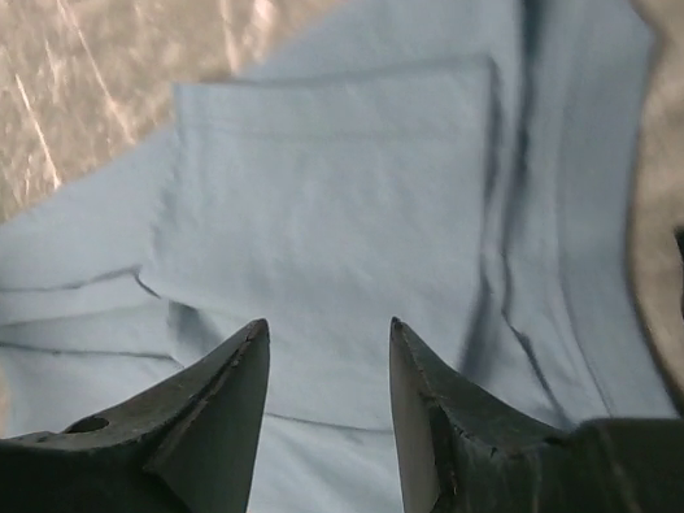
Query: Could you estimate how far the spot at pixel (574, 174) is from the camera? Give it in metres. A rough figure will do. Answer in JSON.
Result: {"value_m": 0.18}
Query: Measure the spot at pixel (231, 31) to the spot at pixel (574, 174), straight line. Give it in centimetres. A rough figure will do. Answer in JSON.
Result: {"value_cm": 19}
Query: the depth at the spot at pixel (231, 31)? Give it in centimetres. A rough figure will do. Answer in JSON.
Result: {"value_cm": 27}
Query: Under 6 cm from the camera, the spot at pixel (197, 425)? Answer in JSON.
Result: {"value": false}
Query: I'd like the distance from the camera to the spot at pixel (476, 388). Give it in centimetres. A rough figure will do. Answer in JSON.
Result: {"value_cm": 9}
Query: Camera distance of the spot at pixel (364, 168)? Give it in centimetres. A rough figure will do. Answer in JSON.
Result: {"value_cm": 23}
